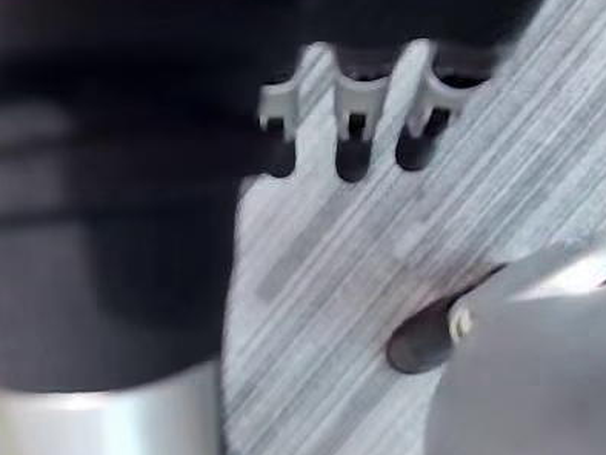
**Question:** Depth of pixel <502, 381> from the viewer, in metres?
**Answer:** 0.187 m

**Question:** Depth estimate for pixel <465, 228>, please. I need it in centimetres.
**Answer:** 58.2 cm

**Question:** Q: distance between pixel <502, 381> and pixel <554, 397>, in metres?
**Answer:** 0.033 m

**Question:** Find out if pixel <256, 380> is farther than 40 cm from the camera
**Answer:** yes

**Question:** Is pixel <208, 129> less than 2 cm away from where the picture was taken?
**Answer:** no

